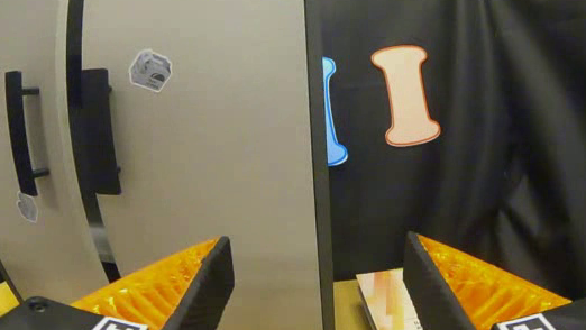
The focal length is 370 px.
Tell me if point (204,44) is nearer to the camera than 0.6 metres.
yes
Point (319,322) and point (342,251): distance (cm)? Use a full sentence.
As the crow flies, point (319,322) to point (342,251) is 50.7 centimetres.
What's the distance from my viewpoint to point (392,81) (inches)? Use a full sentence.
The camera sees point (392,81) at a depth of 35.5 inches.
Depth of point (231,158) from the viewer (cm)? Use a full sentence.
Point (231,158) sits 35.6 centimetres from the camera.
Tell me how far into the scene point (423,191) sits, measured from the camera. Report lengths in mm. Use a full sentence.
The camera is separated from point (423,191) by 961 millimetres.
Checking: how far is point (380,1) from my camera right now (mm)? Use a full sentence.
Point (380,1) appears at a camera distance of 883 millimetres.
